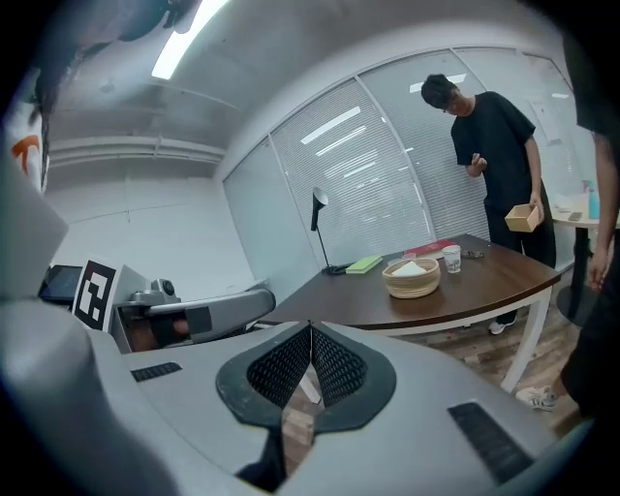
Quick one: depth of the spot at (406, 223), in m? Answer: roughly 1.016 m
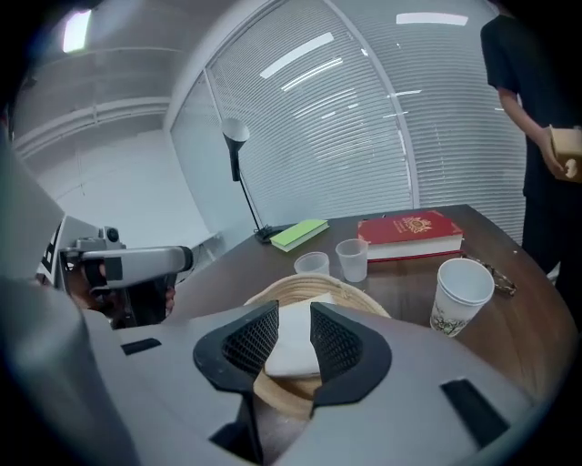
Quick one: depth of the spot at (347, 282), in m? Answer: roughly 0.284 m
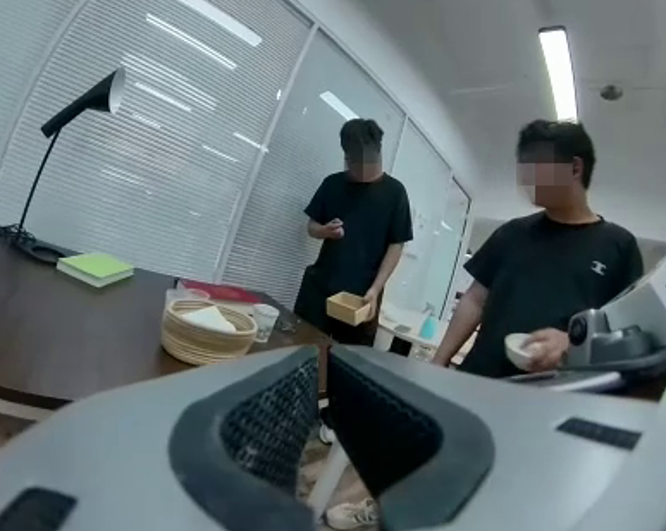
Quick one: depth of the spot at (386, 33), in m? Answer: roughly 1.621 m
